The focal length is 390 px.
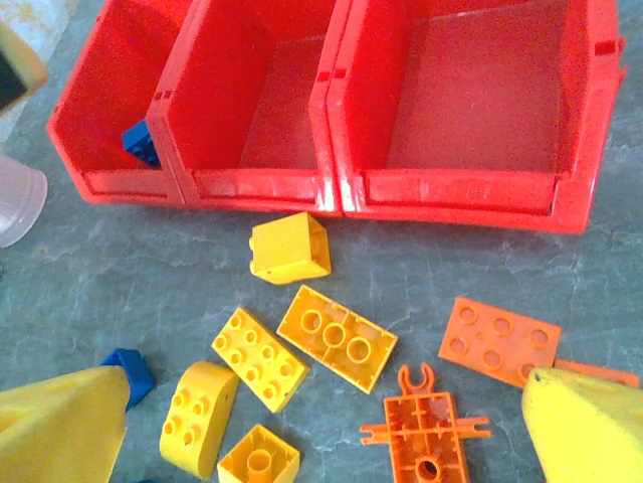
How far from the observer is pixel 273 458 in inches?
8.47

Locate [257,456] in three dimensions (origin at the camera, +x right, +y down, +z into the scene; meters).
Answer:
(-0.037, 0.119, 0.213)

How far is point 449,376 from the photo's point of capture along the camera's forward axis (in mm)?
205

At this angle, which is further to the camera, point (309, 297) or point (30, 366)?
point (30, 366)

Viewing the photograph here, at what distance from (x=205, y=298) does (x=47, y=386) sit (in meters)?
0.208

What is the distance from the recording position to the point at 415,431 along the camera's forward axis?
181mm

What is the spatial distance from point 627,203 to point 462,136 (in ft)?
0.313

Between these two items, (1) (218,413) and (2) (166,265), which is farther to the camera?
(2) (166,265)

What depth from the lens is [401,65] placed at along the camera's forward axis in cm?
27.1

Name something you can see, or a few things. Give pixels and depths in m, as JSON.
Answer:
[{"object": "orange plate", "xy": [500, 340], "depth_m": 0.183}, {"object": "blue brick", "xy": [140, 142], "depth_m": 0.325}]

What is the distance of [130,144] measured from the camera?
326mm

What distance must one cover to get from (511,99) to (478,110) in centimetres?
2.0

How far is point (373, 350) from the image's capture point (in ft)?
0.669

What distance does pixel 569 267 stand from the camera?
0.656 feet

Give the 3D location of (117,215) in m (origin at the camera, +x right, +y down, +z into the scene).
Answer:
(-0.190, -0.020, 0.356)

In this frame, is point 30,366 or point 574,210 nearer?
point 574,210

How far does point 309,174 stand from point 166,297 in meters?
0.157

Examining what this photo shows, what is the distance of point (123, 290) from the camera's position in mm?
321
